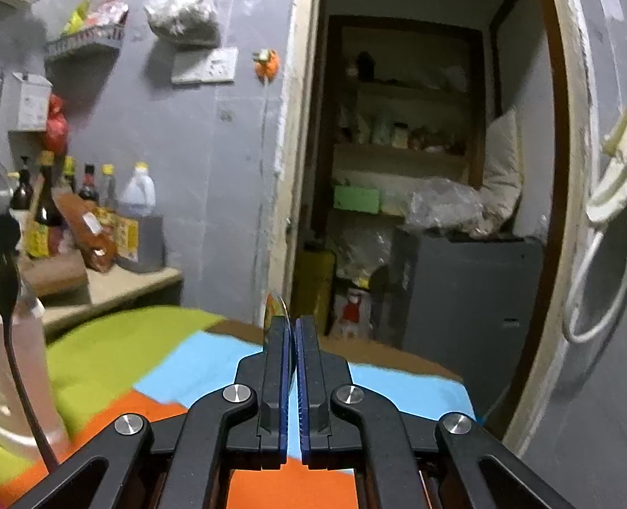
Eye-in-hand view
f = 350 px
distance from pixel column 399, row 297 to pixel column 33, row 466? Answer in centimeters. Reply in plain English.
Roughly 121.6 centimeters in a straight line.
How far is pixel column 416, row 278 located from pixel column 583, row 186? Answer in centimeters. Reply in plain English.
Looks like 58.7 centimeters.
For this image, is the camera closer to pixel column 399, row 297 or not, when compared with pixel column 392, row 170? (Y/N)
Y
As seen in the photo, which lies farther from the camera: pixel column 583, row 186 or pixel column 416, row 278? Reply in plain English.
pixel column 416, row 278
